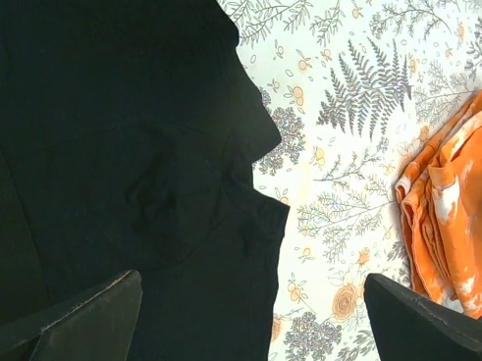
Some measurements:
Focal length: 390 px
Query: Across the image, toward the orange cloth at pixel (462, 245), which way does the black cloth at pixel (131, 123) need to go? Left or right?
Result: right
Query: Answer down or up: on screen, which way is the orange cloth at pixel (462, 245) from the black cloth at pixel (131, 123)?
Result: down
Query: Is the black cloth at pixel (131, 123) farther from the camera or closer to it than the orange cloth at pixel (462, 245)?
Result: closer
